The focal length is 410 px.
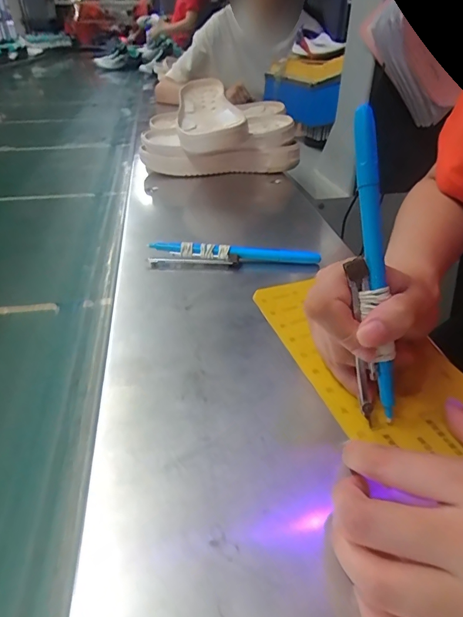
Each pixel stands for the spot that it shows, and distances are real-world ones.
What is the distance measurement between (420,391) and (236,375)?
118 millimetres

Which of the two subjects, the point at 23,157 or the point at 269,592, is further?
the point at 23,157

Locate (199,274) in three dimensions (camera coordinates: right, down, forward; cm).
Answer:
(-3.1, -3.3, 39.0)

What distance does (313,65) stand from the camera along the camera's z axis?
841 mm

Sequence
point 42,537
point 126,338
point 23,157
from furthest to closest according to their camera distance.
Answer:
point 23,157 > point 126,338 > point 42,537

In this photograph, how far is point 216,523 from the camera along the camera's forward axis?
191 mm

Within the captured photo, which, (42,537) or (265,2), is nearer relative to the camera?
(42,537)

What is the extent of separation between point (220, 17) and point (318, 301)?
49.87 inches

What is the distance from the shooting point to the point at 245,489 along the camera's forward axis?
20.4 centimetres

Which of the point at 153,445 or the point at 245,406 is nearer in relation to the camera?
the point at 153,445

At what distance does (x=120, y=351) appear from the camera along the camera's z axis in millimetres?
290

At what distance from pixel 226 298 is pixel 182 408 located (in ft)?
0.418

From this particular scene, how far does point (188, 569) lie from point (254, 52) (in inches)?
55.64

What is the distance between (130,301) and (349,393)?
0.631 feet

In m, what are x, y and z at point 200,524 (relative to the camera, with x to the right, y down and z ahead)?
(-0.015, 0.102, 0.192)

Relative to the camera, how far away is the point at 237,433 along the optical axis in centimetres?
23.4

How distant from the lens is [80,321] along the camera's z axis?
369mm

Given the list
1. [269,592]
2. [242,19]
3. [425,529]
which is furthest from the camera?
[242,19]

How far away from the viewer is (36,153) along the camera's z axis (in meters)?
0.817

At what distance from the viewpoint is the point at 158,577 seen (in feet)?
0.573

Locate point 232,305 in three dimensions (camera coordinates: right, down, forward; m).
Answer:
(0.001, -0.002, 0.346)

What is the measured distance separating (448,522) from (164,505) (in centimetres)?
12.6

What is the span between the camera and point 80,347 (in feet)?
1.120
